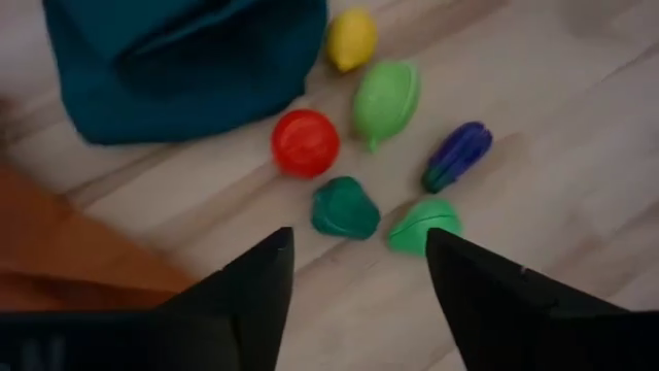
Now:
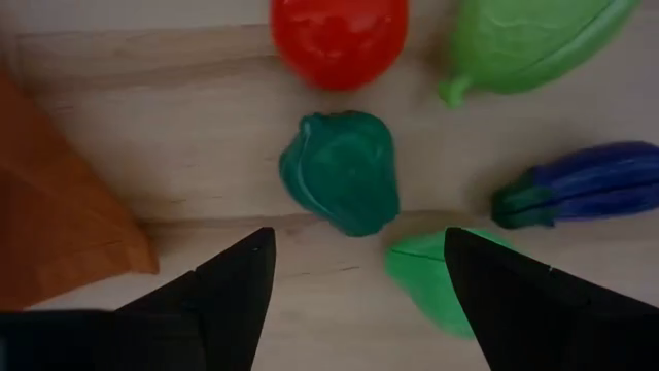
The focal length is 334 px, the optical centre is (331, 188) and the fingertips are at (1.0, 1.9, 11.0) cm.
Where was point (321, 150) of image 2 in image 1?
[330, 204]
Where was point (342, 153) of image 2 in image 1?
[339, 200]
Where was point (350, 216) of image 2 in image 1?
[361, 227]
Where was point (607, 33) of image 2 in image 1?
[416, 94]
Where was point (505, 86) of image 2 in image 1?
[391, 133]
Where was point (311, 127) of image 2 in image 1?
[319, 196]
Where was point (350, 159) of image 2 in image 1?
[344, 200]
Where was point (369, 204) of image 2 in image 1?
[365, 216]
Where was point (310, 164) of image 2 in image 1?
[329, 213]
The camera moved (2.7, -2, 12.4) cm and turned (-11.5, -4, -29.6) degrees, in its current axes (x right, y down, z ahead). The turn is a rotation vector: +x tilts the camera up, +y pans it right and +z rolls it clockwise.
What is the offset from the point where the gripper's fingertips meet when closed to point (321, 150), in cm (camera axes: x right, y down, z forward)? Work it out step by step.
In image 1: (330, 204)
Lens distortion: small
Corrected for the turn = (330, 204) rotated by (11.5, 4, 29.6) degrees = (362, 143)
Shift in x = 362 - 321 = 41 px
Pixels from centre = 362 - 331 = 31 px
Depth = (focal length * move right - pixels from centre * move ahead) / shift = (334 * 2.7 - 31 * 12.4) / 41 = (901.8 - 384.4) / 41 = 517.4 / 41 = 12.6 cm
Right of the camera = (x - centre x) * depth / focal length = (321 - 331) * 12.6 / 334 = -0.4 cm
Down from the camera = (y - centre y) * depth / focal length = (150 - 188) * 12.6 / 334 = -1.4 cm
From the fingertips = (right, down, depth) - fingertips = (-0.4, -1.4, 12.6) - (1.0, 1.9, 11.0) = (-1.4, -3.3, 1.6) cm
Is that point where the fingertips would close? no
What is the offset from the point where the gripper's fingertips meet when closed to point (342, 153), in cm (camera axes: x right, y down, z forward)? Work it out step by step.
In image 1: (339, 200)
Lens distortion: small
Corrected for the turn = (339, 200) rotated by (11.5, 4, 29.6) degrees = (372, 144)
Shift in x = 372 - 342 = 30 px
Pixels from centre = 372 - 331 = 41 px
Depth = (focal length * move right - pixels from centre * move ahead) / shift = (334 * 2.7 - 41 * 12.4) / 30 = (901.8 - 508.4) / 30 = 393.4 / 30 = 13.1 cm
Right of the camera = (x - centre x) * depth / focal length = (342 - 331) * 13.1 / 334 = 0.4 cm
Down from the camera = (y - centre y) * depth / focal length = (153 - 188) * 13.1 / 334 = -1.4 cm
From the fingertips = (right, down, depth) - fingertips = (0.4, -1.4, 13.1) - (1.0, 1.9, 11.0) = (-0.6, -3.3, 2.1) cm
Is that point where the fingertips would close? no
